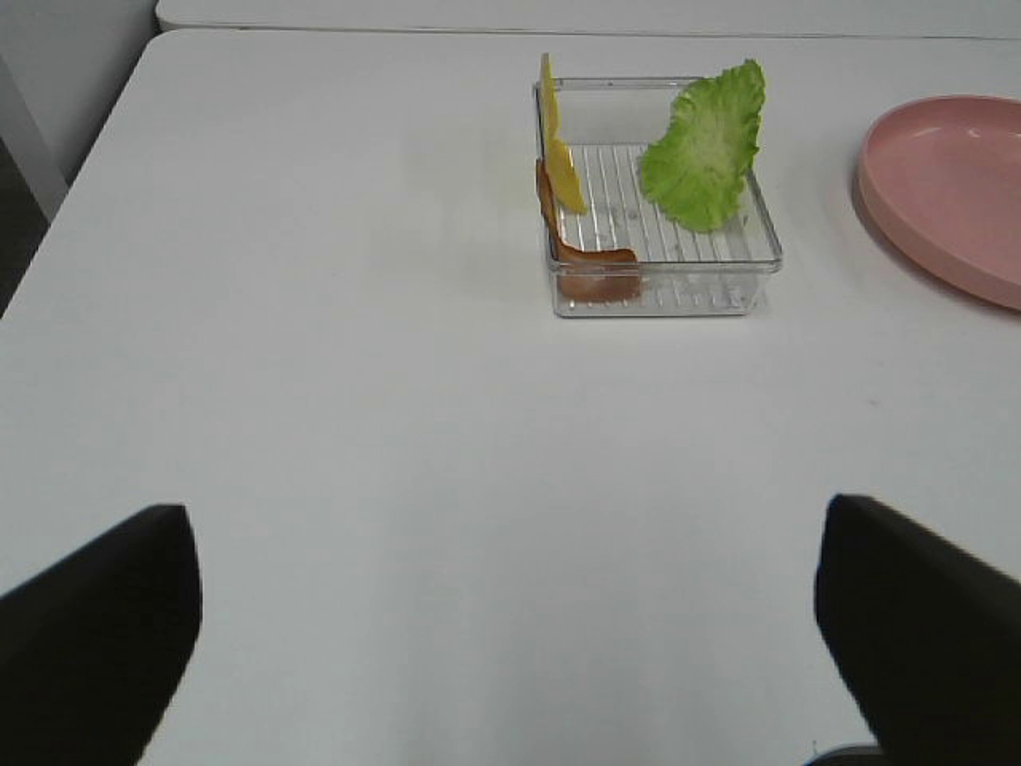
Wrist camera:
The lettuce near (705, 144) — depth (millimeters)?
approximately 510 mm

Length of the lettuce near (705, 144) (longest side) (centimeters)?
approximately 9.9 cm

